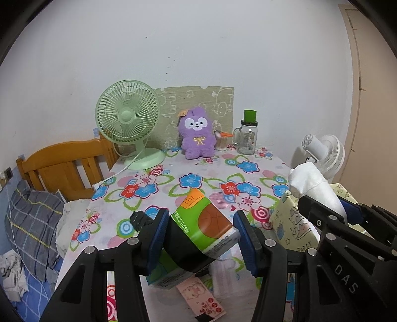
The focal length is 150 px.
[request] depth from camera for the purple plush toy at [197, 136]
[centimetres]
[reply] About 57.7 cm.
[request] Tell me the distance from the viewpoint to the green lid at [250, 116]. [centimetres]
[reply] About 55.7 cm.
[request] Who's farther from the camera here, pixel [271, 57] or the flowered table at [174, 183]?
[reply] Pixel [271, 57].
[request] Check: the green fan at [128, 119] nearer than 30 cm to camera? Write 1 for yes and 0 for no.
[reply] 0
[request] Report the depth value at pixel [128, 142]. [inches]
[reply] About 18.2 in.
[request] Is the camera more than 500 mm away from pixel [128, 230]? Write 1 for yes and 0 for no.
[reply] 0
